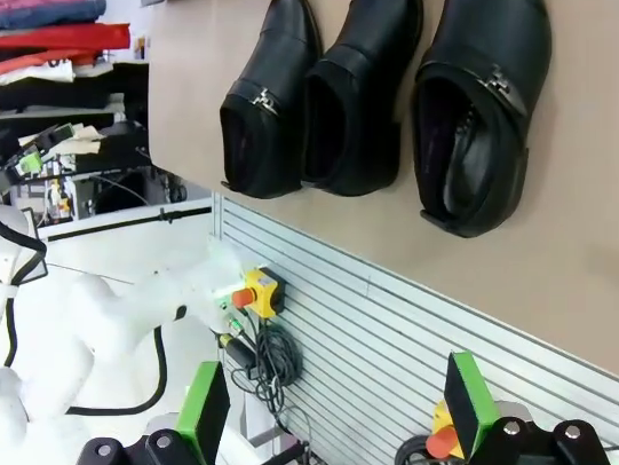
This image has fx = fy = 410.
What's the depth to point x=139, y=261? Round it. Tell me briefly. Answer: Point x=139, y=261 sits about 117 cm away.
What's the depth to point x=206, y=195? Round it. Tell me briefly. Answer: Point x=206, y=195 sits about 277 cm away.
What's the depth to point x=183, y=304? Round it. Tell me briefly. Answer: Point x=183, y=304 sits about 87 cm away.
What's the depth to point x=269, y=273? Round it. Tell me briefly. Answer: Point x=269, y=273 sits about 89 cm away.
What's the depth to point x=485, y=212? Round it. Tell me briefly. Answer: Point x=485, y=212 sits about 28 cm away.
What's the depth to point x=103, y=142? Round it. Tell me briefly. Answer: Point x=103, y=142 sits about 281 cm away.
